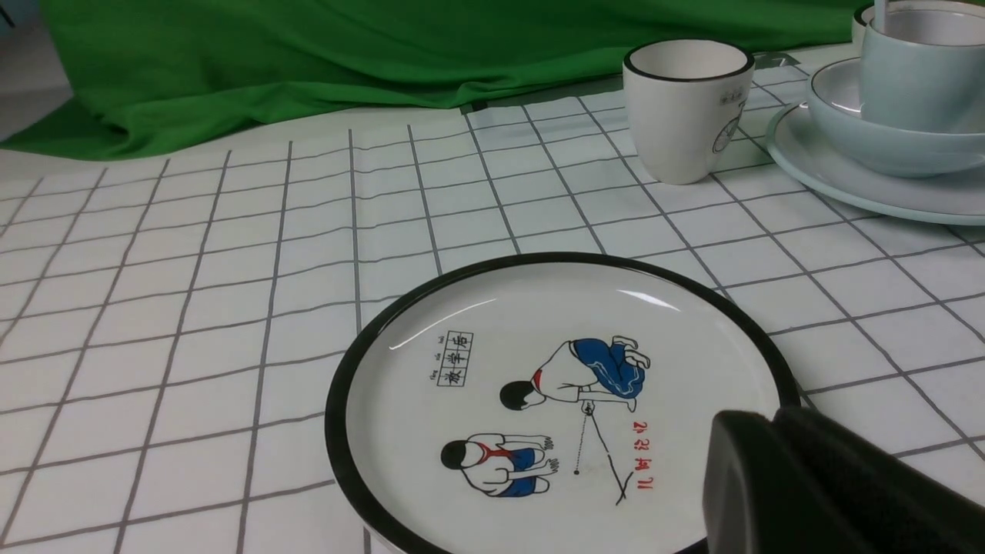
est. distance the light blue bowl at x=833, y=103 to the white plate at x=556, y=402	0.297 m
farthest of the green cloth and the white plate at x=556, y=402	The green cloth
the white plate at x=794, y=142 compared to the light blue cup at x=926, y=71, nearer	The light blue cup
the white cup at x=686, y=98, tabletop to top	0.076 m
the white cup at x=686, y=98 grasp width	0.067 m
